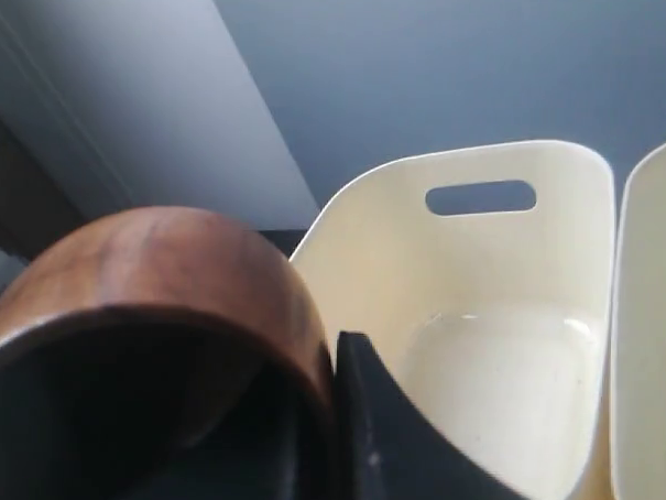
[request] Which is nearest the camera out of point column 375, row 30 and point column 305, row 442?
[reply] Point column 305, row 442.
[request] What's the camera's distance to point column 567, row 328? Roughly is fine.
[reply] 39 cm.
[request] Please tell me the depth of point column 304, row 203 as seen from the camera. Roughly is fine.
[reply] 107 cm.
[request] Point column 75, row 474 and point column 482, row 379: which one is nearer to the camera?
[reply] Point column 75, row 474.
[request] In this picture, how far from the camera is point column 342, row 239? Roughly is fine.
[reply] 38 cm.
